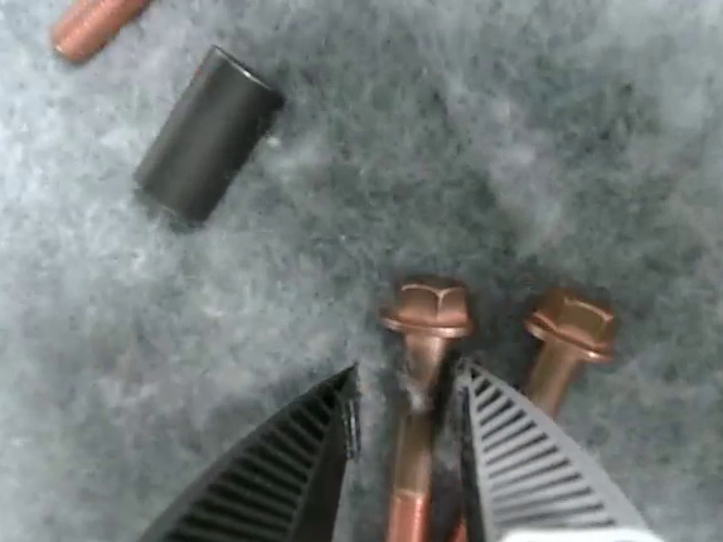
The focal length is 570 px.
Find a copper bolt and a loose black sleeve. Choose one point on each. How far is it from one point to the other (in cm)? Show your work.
Copper bolt: at (416, 468), depth: about 12.2 cm
Loose black sleeve: at (209, 132), depth: about 11.8 cm
Difference in the image plane: about 8.3 cm
Depth difference = 12.2 - 11.8 = 0.4 cm
Total distance = sqrt(difference in the image plane^2 + depth difference^2) = sqrt(8.3^2 + 0.4^2) = 8.3 cm
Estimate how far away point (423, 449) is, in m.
0.122
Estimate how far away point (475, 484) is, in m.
0.089
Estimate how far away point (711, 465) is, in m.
0.115
